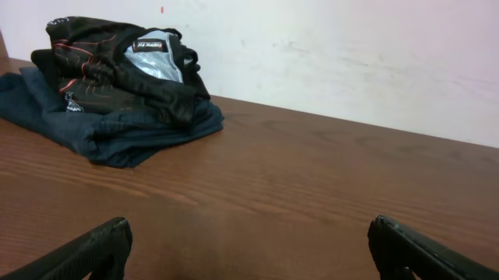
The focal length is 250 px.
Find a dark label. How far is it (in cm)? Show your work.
Location: (144, 45)
Edges: (132, 45), (166, 45)
Apparent span = 166 - 132 = 34 px
Actual span ≈ 5.0 cm
Depth = focal length × actual span / apparent span = 250 × 5.0 / 34 = 36.8 cm
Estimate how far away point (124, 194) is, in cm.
31.0
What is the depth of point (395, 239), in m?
0.08
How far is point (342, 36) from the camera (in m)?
0.54
